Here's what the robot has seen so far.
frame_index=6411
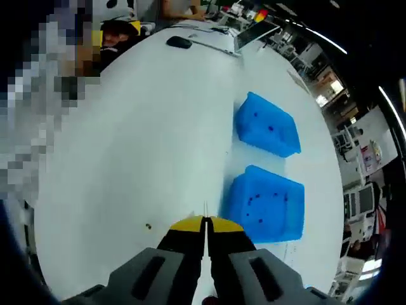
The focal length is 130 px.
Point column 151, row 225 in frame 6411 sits 17.7 cm from the camera.
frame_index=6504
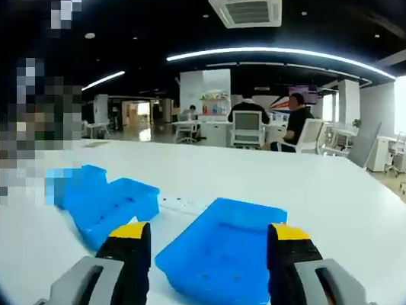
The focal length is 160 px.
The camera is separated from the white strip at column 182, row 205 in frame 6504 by 35.9 cm.
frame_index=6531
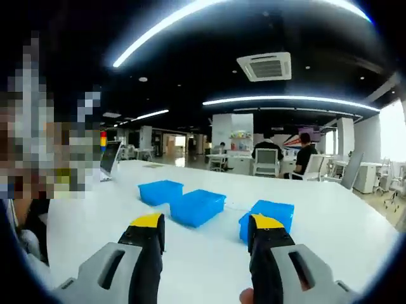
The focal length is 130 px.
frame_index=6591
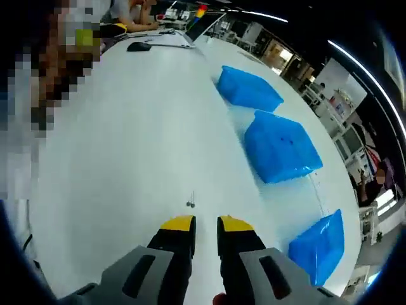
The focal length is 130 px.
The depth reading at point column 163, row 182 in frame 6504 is 48.2 cm.
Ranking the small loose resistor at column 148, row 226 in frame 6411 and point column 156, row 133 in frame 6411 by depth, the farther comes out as point column 156, row 133 in frame 6411.
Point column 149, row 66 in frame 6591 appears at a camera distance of 30.7 cm.
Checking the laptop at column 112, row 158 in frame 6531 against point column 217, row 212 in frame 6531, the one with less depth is point column 217, row 212 in frame 6531.
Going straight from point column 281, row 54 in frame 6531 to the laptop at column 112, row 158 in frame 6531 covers 244.7 cm.
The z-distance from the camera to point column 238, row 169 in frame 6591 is 20.5 cm.
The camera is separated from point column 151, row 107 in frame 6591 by 22.0 cm.
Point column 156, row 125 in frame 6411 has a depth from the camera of 24.7 cm.
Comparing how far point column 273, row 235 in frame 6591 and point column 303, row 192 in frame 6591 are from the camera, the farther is point column 303, row 192 in frame 6591.
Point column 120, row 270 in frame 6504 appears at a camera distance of 4.6 cm.
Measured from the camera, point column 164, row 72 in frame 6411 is 31.6 cm away.
